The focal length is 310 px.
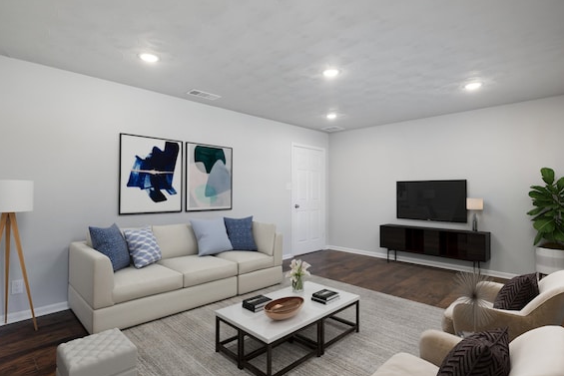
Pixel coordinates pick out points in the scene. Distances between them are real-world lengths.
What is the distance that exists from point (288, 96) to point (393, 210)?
121 inches

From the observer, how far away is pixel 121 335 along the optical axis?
6.95ft

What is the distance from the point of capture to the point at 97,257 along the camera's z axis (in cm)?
265

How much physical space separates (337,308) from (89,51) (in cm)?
321

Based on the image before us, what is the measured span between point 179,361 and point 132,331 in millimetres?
745

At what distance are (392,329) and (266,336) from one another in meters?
1.46

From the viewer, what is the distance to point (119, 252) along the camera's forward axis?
3109 mm

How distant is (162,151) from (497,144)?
4877mm

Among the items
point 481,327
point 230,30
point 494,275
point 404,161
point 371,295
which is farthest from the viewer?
point 404,161

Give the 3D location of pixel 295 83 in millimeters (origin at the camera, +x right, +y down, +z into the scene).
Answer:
(165, -1258, 3728)

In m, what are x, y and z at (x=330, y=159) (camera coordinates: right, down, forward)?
(1.06, -0.63, 6.80)

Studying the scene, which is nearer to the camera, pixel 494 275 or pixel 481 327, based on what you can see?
pixel 481 327

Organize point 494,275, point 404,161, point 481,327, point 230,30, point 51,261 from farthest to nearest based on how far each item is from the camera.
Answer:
point 404,161 → point 494,275 → point 51,261 → point 230,30 → point 481,327

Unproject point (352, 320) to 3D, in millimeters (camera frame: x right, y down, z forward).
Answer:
(696, 1308, 3086)

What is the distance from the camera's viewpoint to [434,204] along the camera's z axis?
17.5ft

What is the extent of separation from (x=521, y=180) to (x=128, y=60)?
5.33m

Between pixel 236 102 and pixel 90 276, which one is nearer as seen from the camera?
pixel 90 276

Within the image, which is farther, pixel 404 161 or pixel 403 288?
pixel 404 161

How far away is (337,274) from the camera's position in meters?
4.74

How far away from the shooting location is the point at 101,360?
6.11 ft

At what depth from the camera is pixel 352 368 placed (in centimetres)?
230

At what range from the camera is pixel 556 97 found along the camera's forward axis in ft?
14.1

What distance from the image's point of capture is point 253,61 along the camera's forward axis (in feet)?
10.2
